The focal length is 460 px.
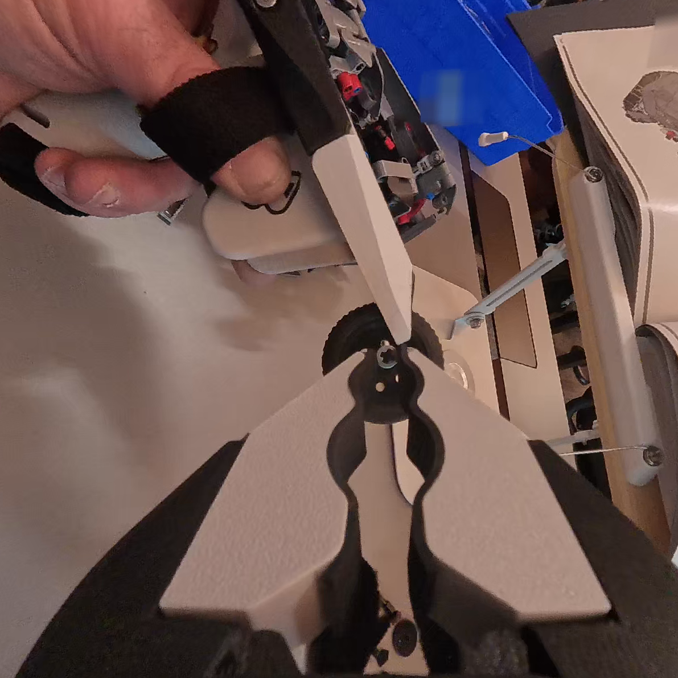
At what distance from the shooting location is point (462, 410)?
0.328 feet

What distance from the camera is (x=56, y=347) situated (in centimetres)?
23.6

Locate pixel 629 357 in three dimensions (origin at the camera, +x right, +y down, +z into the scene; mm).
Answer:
(175, 13, 255)

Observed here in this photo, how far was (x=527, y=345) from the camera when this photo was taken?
1.868 ft

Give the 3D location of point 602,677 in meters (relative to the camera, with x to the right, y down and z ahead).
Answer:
(0.032, 0.042, 0.048)

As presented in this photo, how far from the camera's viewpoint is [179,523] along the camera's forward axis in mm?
76

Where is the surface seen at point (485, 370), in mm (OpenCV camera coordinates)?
(161, 39, 476)

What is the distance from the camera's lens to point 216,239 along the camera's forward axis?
163 mm

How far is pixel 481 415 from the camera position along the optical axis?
98 millimetres

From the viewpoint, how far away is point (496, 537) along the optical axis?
0.221 feet

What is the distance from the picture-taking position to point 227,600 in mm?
62

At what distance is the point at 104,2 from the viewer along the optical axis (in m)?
0.141
